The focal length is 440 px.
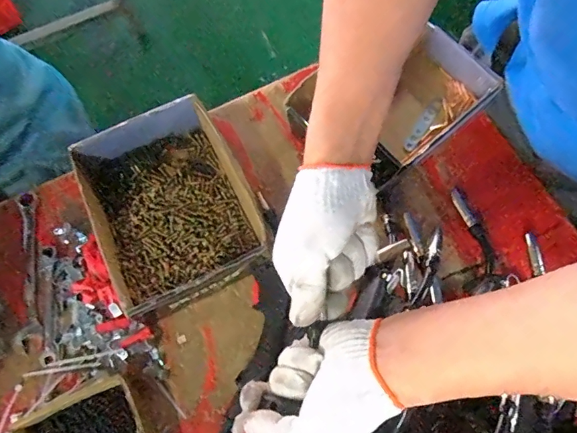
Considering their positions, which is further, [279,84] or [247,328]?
[279,84]

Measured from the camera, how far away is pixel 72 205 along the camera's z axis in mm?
641

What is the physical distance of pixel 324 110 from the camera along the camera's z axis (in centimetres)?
36.6

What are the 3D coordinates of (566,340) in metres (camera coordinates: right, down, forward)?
(0.177, 0.079, 0.283)

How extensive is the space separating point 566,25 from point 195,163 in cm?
45.9

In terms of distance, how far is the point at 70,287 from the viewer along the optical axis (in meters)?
0.577

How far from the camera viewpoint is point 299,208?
0.377 meters

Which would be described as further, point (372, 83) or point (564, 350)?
point (372, 83)

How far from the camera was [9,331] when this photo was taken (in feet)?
1.839

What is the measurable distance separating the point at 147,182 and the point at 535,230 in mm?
533

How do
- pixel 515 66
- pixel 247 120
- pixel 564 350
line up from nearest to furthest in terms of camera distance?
pixel 564 350 < pixel 515 66 < pixel 247 120

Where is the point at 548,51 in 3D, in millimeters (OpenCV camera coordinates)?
(253, -161, 433)

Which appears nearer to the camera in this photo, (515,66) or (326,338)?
(326,338)

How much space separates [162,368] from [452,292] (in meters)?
0.370

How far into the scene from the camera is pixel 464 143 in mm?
645

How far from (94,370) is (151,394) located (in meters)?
0.078

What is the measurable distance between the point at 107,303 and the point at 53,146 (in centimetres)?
33.0

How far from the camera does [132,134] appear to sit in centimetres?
60.6

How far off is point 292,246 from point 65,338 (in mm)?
359

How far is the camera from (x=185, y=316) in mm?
563

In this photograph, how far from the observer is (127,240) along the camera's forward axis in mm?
586

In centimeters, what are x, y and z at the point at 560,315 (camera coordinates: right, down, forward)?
(17.8, 6.5, 29.1)

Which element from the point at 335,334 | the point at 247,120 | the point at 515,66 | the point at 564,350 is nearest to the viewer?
the point at 564,350
